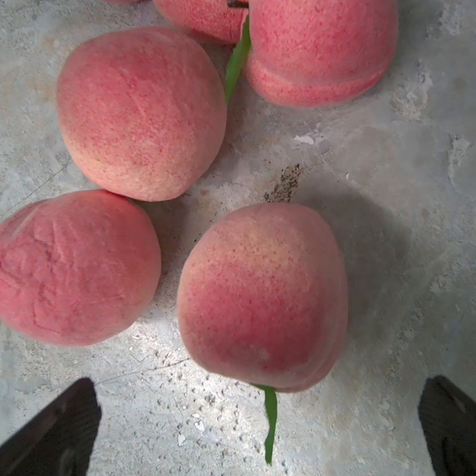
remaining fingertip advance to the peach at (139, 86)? 7.4 centimeters or so.
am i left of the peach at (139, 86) no
